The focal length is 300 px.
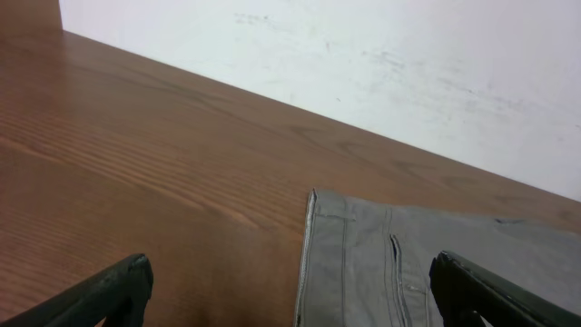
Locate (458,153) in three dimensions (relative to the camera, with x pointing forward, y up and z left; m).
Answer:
(0.607, 0.022, -0.345)

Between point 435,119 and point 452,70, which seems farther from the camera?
point 435,119

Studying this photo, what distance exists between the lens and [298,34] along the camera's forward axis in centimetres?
53.4

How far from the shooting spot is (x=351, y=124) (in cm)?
61.1

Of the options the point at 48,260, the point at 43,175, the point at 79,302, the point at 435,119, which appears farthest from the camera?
the point at 435,119

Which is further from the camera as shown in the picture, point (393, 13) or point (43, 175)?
point (393, 13)

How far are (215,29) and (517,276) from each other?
614 millimetres

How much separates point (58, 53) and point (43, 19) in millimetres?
113

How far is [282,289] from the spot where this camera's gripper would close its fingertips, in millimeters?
191

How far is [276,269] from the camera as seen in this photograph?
11.17 inches

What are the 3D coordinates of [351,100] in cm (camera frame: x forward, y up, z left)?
(58.4, 12.7, -11.7)

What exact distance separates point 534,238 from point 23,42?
0.91 metres

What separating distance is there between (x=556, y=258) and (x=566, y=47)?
341mm

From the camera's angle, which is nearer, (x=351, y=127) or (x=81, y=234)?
(x=81, y=234)

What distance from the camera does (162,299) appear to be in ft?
0.76

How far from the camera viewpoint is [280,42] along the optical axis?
1.793 ft

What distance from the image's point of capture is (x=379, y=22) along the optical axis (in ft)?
1.66

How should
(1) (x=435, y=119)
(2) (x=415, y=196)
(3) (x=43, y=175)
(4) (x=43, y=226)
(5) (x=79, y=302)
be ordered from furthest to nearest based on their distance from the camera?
(1) (x=435, y=119) > (2) (x=415, y=196) > (3) (x=43, y=175) > (4) (x=43, y=226) > (5) (x=79, y=302)

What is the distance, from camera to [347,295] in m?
0.28

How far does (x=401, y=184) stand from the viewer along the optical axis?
475 mm

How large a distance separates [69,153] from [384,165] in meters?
0.45

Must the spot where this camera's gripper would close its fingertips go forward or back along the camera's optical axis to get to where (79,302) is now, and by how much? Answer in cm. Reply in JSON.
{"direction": "back", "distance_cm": 3.1}

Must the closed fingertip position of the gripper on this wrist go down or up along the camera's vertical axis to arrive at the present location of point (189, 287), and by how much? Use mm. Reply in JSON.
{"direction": "down", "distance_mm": 69}

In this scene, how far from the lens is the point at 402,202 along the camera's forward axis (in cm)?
43.7

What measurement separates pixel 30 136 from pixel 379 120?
1.797ft

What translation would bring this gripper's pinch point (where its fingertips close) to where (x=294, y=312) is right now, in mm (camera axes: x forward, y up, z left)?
(158, -94, -3)

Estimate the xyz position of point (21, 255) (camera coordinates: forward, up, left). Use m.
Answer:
(0.228, -0.071, 0.212)
